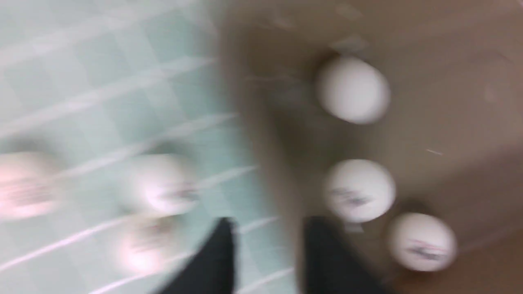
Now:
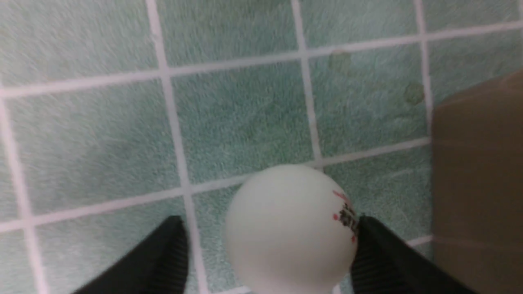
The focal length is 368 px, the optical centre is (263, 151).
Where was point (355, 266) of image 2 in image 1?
on the gripper
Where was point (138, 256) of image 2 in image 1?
on the gripper
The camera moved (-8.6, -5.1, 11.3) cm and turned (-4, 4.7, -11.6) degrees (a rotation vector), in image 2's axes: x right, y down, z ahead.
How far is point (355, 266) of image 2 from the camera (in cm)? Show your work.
Same point in image 1: it moves with the camera, so can't triangulate
Depth ~ 11.5 cm
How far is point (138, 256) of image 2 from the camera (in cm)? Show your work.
Same point in image 1: it moves with the camera, so can't triangulate
Depth ~ 8.9 cm
